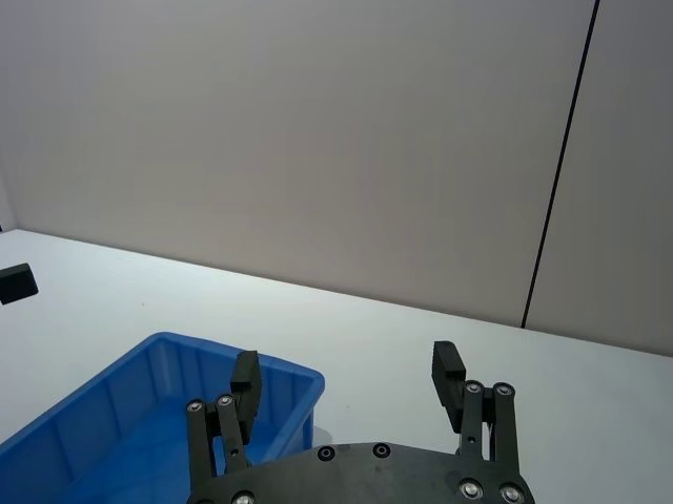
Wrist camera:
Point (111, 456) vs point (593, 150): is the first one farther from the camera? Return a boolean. false
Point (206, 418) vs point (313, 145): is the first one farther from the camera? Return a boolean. false
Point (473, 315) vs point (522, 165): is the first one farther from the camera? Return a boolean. true
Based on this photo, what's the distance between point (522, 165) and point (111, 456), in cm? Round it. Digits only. 51
